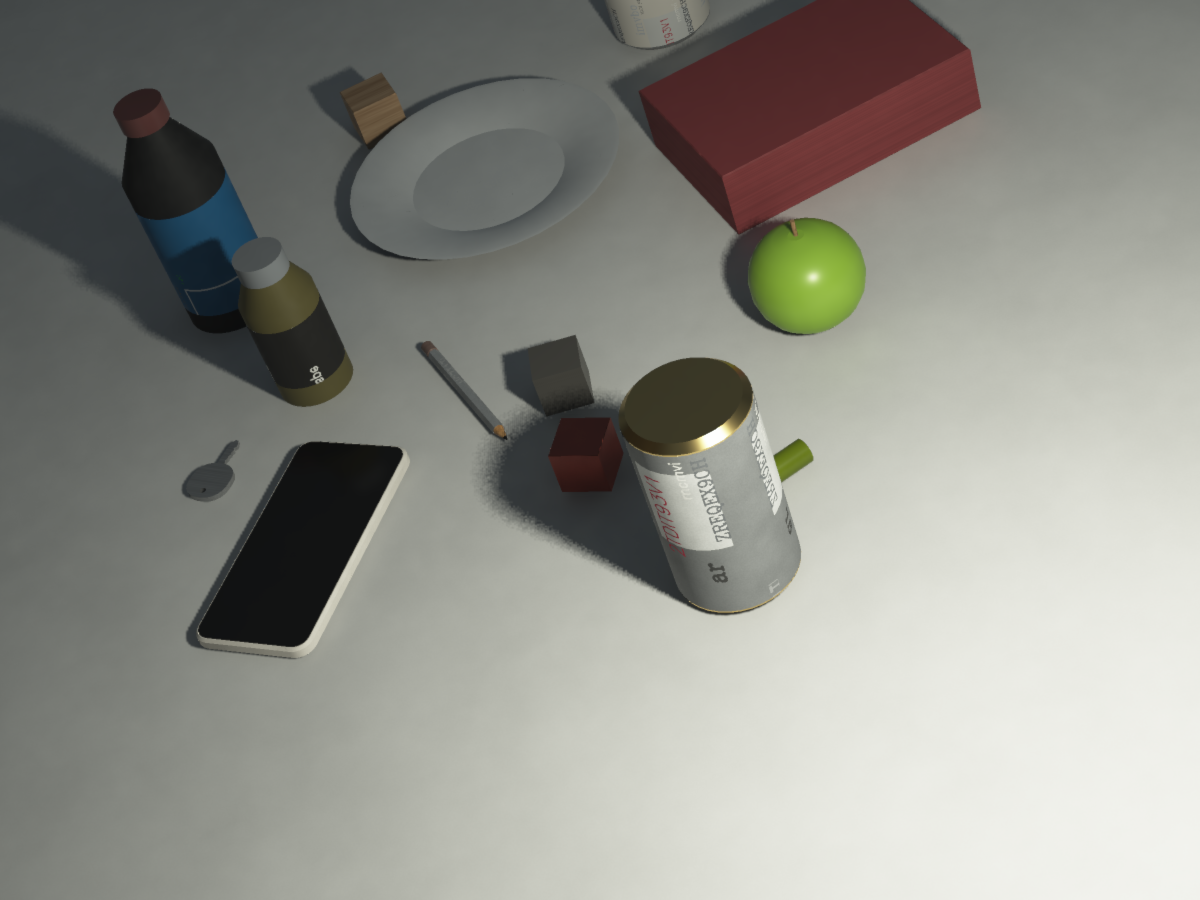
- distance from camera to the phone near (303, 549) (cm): 127
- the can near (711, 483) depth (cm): 109
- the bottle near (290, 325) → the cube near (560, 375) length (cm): 16
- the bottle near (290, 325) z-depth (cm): 132
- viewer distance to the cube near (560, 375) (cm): 128
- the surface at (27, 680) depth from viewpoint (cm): 126
